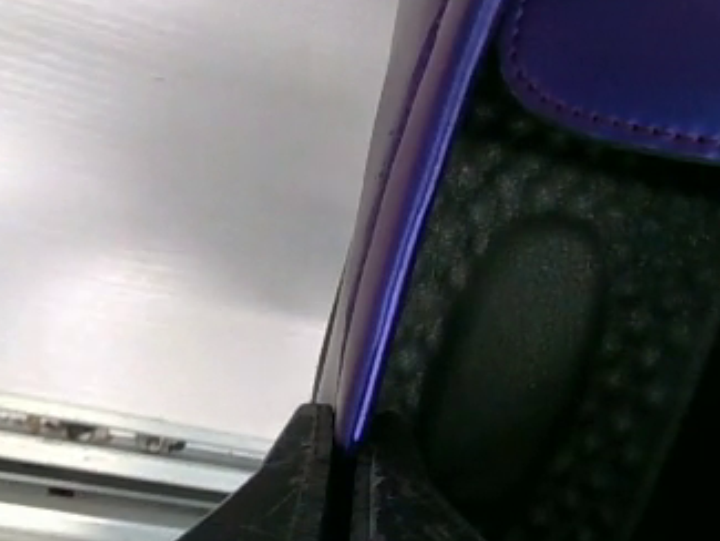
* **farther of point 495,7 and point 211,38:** Point 211,38.
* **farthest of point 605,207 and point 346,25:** Point 346,25.
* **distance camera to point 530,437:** 6.8 inches.
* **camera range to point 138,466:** 11.9 inches.
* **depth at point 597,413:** 6.7 inches.
